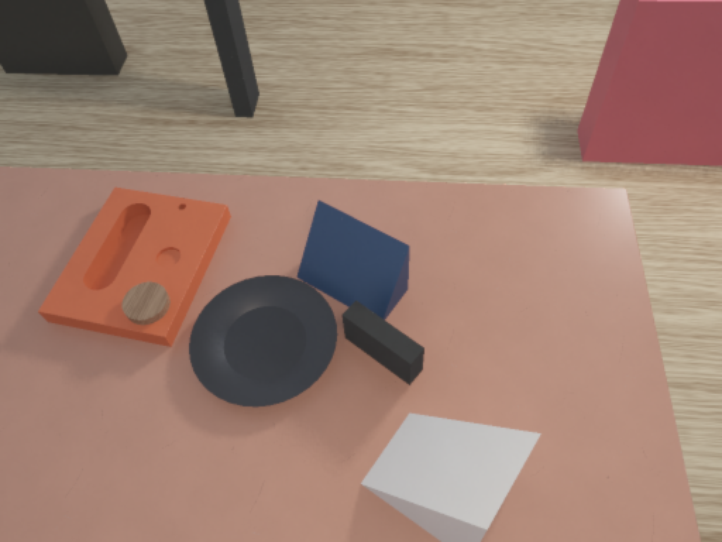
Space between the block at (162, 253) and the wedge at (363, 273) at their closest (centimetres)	11.7
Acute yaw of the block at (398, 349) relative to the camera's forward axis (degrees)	46
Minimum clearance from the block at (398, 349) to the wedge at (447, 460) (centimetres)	3.2
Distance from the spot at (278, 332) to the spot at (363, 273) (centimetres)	12.2
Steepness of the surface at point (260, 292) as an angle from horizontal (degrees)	19
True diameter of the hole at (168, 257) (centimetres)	3.1
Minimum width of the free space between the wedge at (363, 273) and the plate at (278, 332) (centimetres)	1.6
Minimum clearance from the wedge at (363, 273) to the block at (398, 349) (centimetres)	1.3
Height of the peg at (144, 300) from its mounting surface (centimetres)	1.2
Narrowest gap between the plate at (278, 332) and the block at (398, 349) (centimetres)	0.8
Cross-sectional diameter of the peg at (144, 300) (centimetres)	5.3
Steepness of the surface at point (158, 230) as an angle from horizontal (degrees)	0
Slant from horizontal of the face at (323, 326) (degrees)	16
